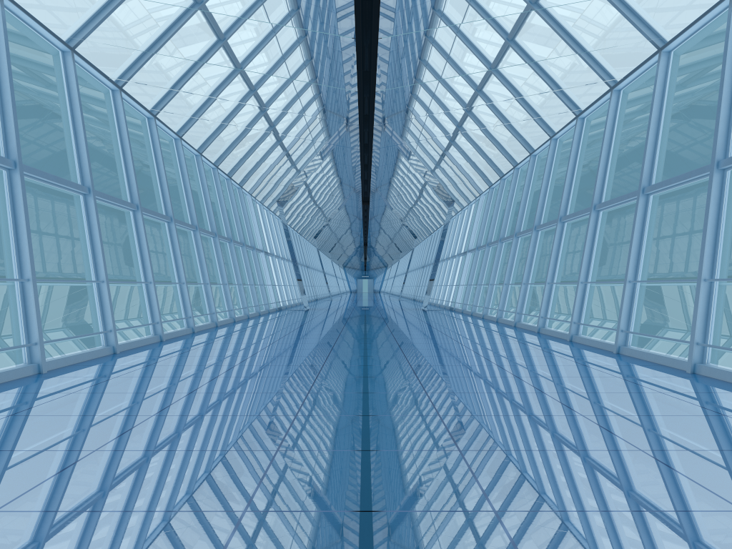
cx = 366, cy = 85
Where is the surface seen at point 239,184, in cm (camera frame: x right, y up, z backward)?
(-465, -365, -2232)

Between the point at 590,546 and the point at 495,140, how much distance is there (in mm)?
12317

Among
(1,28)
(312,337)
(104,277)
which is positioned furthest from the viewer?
(312,337)

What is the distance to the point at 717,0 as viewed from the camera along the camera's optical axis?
796 cm

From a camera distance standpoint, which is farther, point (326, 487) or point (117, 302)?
point (117, 302)

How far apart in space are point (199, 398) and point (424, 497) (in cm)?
292

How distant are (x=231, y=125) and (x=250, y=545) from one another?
11.0 m

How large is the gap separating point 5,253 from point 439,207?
77.2ft

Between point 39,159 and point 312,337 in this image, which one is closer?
point 312,337

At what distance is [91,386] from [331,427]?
9.32ft

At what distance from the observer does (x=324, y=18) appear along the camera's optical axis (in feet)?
21.5

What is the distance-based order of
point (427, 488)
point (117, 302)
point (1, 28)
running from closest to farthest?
point (427, 488) → point (1, 28) → point (117, 302)

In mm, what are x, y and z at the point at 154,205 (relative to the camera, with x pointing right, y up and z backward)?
(-9986, -5655, -28612)

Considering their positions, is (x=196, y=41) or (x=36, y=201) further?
(x=36, y=201)

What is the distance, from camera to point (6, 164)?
688 cm

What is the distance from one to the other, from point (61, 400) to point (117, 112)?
23.8ft

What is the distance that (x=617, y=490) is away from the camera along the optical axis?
2.70 meters

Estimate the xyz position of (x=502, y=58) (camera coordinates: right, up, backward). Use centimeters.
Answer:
(193, 38, -852)

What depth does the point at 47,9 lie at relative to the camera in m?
8.07

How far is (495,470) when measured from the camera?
3.00 meters

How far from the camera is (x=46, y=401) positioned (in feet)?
15.8

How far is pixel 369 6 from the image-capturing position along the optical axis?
638cm

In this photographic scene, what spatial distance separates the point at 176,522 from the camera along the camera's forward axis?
7.63ft
